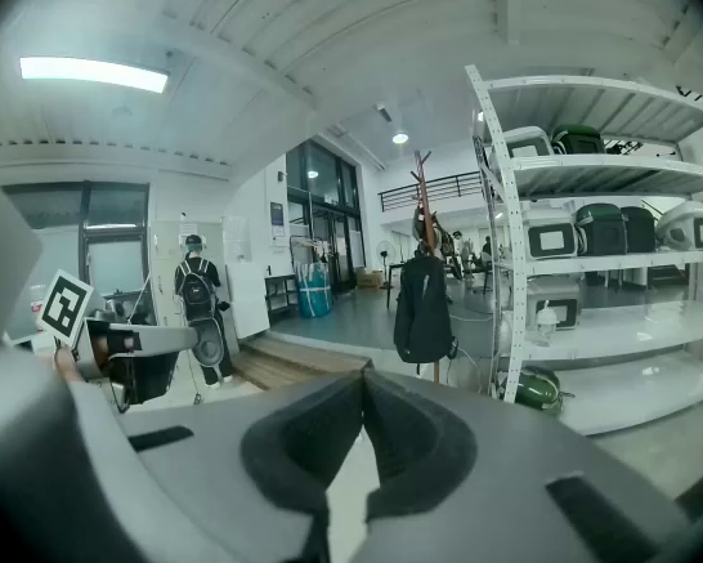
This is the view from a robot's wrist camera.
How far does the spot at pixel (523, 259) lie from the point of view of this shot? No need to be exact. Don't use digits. fifty-eight centimetres
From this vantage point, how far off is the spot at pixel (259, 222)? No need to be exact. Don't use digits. three hundred seventeen centimetres
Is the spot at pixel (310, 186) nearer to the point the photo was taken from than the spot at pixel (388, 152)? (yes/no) yes
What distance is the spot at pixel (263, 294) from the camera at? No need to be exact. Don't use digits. two hundred seventy-three centimetres
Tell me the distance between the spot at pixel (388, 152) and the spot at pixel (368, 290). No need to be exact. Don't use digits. four hundred eighty-three centimetres
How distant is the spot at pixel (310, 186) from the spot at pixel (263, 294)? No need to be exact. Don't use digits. three hundred twenty-eight centimetres
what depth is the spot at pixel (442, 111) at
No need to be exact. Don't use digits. three hundred eighty-one centimetres
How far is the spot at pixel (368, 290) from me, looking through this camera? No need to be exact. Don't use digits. five hundred thirty-seven centimetres
